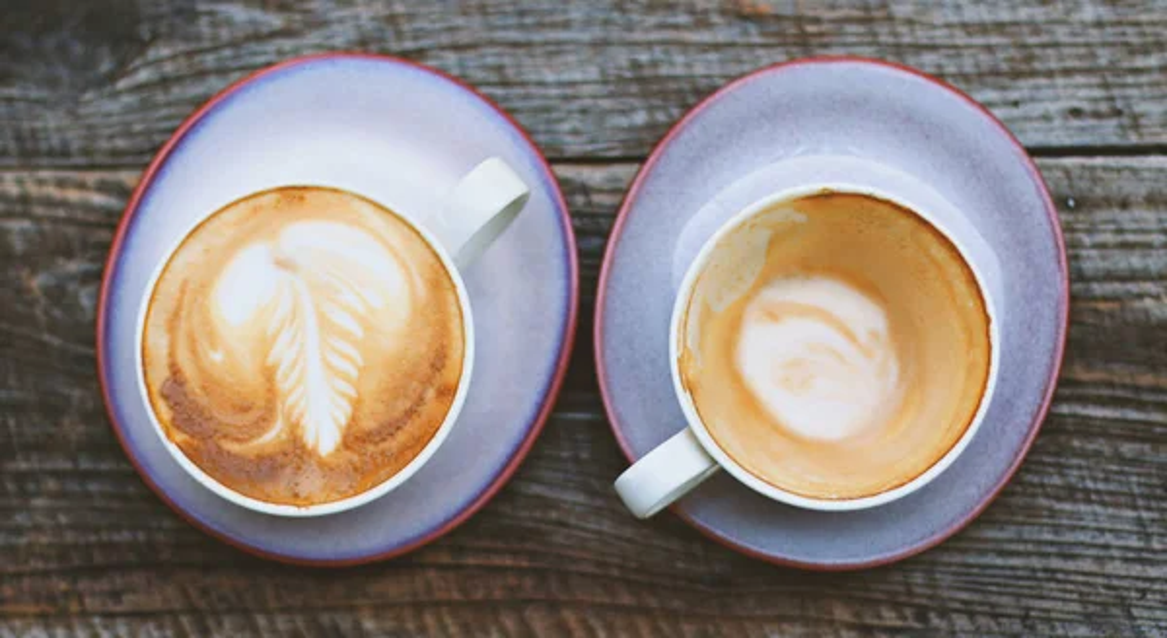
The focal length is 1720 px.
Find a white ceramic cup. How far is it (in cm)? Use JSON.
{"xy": [456, 251], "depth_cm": 49.6}
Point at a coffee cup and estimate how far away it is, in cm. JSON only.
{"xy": [316, 341], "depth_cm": 48.9}
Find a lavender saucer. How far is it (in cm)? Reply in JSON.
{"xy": [401, 172], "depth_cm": 52.1}
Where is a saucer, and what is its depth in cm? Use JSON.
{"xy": [759, 168], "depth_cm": 51.3}
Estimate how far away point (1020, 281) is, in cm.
50.9
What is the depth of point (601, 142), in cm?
56.0
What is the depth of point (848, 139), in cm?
51.3
